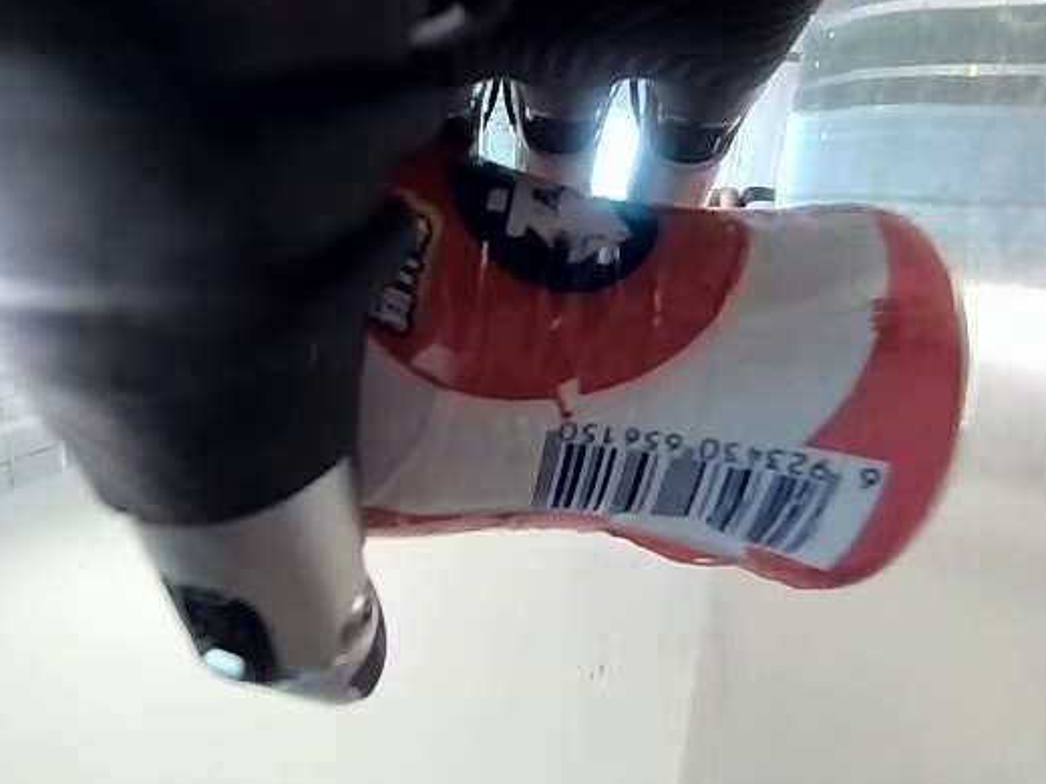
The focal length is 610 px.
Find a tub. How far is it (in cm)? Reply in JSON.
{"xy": [684, 403], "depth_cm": 8.8}
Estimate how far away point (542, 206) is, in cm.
9.2
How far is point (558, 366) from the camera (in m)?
0.087
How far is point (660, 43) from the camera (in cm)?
7.3
